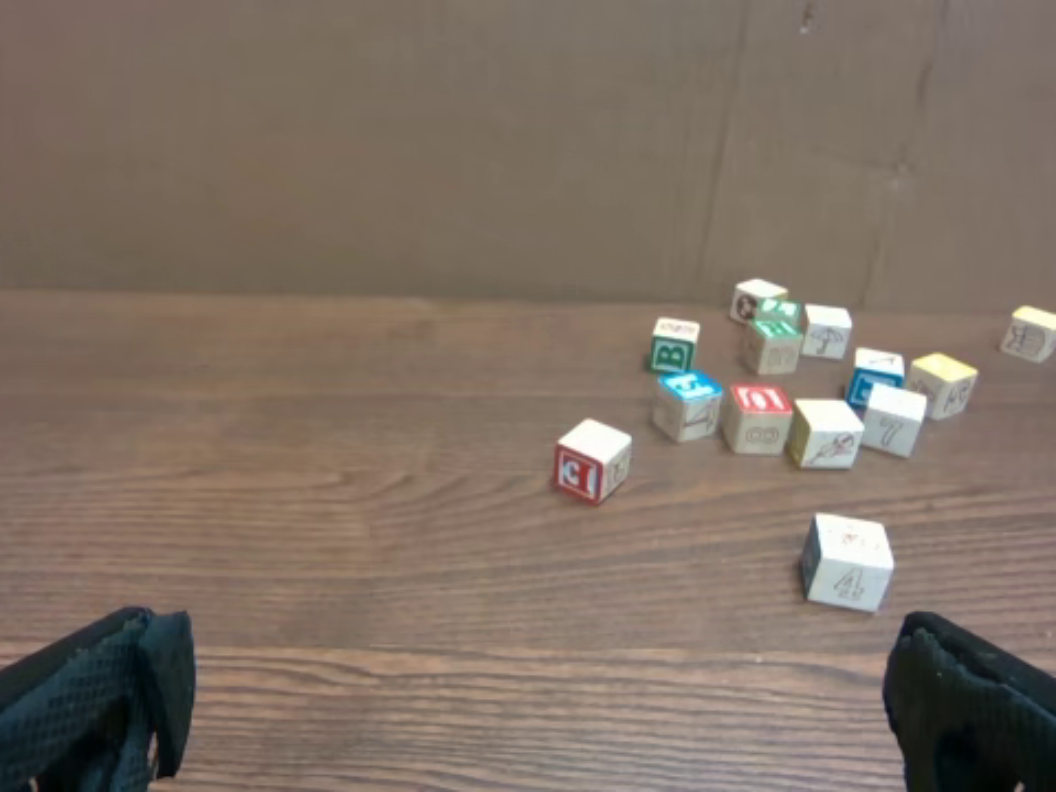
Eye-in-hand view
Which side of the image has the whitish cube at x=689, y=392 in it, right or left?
right
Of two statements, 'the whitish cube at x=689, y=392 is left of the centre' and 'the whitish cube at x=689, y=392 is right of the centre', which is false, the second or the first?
the first
